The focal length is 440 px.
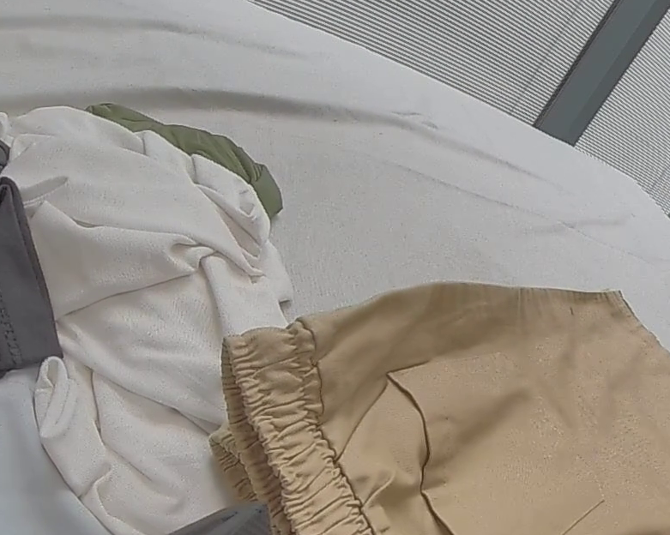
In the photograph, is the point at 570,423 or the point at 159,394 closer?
the point at 159,394

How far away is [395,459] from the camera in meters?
0.18

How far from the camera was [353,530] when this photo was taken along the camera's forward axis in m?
0.14

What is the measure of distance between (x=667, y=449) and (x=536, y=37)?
1326 mm

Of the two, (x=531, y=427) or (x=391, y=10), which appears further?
(x=391, y=10)

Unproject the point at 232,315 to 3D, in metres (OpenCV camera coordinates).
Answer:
(-0.048, 0.022, 0.214)

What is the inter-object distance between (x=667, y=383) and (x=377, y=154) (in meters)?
0.42

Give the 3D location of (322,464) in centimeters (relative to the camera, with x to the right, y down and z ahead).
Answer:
(-0.7, 7.1, 15.5)

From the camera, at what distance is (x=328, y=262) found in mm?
337

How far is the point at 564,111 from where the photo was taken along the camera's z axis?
1280 mm

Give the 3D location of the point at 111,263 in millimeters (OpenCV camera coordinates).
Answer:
(-100, -2, 197)

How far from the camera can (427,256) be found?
0.39 metres

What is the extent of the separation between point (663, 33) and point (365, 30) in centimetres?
96.4

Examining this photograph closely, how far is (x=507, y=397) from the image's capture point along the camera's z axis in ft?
0.85

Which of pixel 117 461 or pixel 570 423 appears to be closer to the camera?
pixel 117 461

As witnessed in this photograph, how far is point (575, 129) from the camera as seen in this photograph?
125.6cm

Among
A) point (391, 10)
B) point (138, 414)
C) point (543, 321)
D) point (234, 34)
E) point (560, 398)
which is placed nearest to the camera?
point (138, 414)

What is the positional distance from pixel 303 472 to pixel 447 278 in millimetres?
261

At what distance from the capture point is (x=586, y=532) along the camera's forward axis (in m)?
0.18

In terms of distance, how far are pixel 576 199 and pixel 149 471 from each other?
814mm

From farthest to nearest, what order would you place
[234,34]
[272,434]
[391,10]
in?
[391,10], [234,34], [272,434]

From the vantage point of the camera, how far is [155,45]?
1.700ft

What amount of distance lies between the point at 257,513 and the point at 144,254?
14.4 cm
